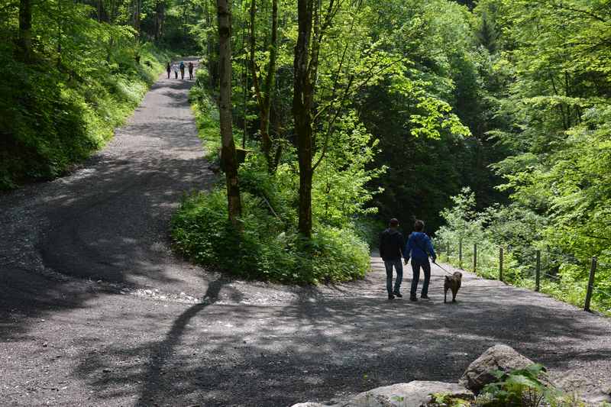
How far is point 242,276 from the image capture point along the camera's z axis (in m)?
11.6

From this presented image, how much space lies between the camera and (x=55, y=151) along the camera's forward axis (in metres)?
17.0

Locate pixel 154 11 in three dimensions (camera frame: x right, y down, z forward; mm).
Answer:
(-18236, -23268, 58688)

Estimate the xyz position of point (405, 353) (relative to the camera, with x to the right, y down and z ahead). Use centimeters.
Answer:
(134, 202, 652)

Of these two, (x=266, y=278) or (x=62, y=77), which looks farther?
(x=62, y=77)

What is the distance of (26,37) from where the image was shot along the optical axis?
17766mm

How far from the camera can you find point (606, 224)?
1239 centimetres

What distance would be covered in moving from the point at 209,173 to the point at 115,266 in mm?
9644

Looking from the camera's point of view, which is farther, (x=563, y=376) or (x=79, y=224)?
(x=79, y=224)

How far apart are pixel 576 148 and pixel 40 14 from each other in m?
18.0

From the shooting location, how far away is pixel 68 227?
468 inches

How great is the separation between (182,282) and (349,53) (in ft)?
28.3

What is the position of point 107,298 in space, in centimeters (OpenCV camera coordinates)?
(-348, 166, 852)

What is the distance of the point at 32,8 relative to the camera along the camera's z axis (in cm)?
1652

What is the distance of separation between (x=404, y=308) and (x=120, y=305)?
5670 mm

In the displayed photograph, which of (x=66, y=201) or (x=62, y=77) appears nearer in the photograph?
(x=66, y=201)

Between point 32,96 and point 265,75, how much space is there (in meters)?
8.58

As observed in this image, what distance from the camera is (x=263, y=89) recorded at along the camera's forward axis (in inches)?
875

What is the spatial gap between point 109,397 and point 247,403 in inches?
52.8

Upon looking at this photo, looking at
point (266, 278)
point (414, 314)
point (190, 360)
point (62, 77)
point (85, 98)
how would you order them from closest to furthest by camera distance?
point (190, 360)
point (414, 314)
point (266, 278)
point (62, 77)
point (85, 98)

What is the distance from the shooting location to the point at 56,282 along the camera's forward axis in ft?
28.7

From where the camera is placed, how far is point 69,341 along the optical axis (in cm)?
610

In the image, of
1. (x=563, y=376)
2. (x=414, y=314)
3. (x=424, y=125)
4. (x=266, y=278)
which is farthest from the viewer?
(x=424, y=125)
